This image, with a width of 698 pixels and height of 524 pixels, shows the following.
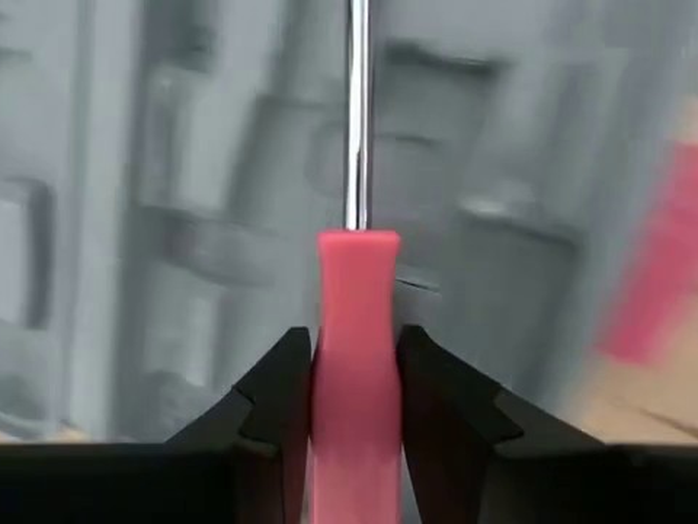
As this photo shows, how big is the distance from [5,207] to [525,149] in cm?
14.7

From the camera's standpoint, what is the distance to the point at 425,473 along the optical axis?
0.266ft

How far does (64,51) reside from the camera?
0.12 metres

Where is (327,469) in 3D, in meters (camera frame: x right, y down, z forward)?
(-0.004, 0.038, 0.087)

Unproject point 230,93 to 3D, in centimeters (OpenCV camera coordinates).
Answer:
(-3.0, -4.2, 11.5)

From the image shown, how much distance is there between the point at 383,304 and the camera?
0.09 m

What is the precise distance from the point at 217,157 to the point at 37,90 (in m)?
0.06

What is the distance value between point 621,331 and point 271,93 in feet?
0.33

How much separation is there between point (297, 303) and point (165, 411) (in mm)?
54

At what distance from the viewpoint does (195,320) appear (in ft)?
0.42

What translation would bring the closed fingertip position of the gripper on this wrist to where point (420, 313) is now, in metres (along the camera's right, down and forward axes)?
(0.018, -0.006, 0.011)

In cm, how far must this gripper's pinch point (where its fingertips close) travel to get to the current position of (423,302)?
2.3

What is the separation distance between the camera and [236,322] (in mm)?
128

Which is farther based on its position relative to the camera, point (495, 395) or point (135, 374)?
point (135, 374)

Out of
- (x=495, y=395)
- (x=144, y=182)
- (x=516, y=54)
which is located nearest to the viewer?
(x=495, y=395)

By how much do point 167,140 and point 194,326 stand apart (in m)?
0.05

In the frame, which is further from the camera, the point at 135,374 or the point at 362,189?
the point at 135,374

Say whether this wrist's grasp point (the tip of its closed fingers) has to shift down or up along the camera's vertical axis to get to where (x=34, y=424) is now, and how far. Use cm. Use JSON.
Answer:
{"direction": "down", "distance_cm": 3.8}

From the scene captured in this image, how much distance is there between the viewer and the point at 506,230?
110 millimetres

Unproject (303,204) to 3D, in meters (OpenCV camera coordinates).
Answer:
(-0.012, -0.014, 0.119)

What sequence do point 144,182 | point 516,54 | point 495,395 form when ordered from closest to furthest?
point 495,395, point 516,54, point 144,182

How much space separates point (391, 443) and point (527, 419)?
3.0 centimetres

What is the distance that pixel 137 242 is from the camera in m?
0.12

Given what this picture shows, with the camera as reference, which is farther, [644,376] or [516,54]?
[644,376]

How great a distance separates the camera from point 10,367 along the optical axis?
152 mm

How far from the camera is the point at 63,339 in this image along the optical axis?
13.7 centimetres

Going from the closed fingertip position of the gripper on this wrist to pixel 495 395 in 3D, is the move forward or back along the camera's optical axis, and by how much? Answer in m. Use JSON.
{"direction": "back", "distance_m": 0.036}
